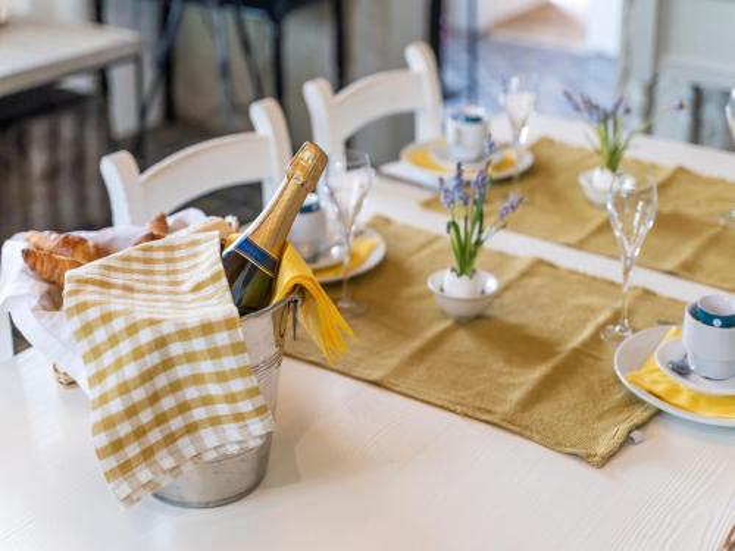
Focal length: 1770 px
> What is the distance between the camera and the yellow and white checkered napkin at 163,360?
6.1 feet.
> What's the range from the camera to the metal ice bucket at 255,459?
6.4 feet.
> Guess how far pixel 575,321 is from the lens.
7.7 feet.
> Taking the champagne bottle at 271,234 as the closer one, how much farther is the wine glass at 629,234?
1.2 feet.
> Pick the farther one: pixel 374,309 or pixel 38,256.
Pixel 374,309.
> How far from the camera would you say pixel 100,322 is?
6.1 feet.
